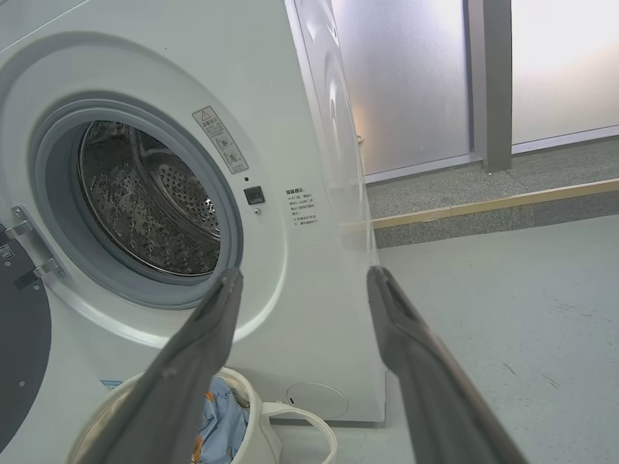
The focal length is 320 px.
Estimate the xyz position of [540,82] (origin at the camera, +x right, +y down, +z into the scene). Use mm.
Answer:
(806, -523, 1094)

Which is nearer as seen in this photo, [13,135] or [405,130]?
[13,135]

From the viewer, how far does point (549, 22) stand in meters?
1.00

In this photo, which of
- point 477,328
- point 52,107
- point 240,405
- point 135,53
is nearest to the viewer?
point 135,53

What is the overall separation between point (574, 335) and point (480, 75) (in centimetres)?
84.3

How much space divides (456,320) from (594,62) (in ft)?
3.42

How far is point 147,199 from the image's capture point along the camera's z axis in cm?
77.0

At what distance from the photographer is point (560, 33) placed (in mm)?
1015

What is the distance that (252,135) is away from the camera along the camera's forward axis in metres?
0.34

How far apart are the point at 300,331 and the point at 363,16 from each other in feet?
3.57

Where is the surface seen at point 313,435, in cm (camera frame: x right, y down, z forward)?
(0.6, 37.9, 58.4)

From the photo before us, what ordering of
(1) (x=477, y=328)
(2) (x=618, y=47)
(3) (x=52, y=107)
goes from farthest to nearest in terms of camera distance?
(2) (x=618, y=47) → (1) (x=477, y=328) → (3) (x=52, y=107)

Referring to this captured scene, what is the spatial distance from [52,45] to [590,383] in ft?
3.08

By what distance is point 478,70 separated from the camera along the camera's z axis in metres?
1.05

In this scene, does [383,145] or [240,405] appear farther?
[383,145]

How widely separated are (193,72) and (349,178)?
27.6 cm

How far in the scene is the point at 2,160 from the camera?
442 millimetres

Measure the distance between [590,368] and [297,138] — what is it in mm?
671

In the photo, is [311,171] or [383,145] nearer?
[311,171]

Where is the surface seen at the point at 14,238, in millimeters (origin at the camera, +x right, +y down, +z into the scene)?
(-455, 10, 468)

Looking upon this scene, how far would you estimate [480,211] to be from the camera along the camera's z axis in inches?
39.14

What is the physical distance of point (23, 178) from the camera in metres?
0.45

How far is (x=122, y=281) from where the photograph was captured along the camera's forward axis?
533 mm
